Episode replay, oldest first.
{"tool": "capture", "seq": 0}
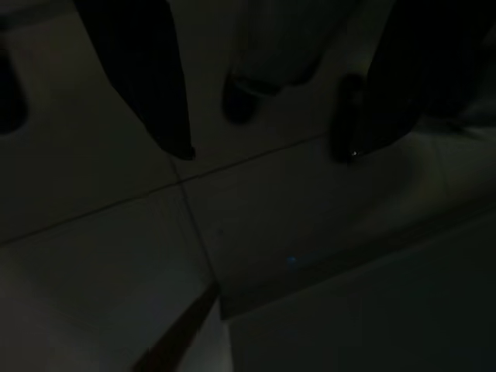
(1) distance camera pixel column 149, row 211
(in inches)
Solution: About 25.3 inches.
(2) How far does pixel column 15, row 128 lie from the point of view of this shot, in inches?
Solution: That's 24.1 inches.
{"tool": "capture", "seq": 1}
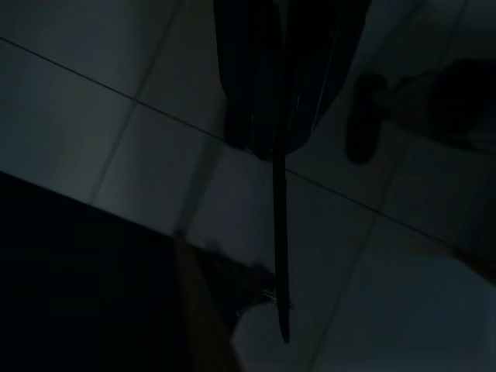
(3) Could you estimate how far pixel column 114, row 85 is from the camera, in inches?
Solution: Roughly 25.1 inches.
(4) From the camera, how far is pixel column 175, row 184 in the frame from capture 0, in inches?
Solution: I'd estimate 25.3 inches.
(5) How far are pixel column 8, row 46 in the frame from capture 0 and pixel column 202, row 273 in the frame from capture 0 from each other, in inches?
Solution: Best guess: 23.3 inches.
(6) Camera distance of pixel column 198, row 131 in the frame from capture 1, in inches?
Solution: It's about 25.9 inches away.
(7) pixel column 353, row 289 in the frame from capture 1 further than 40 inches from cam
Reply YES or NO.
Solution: NO
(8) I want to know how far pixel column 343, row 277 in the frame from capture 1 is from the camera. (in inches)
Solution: Roughly 28.3 inches from the viewpoint.
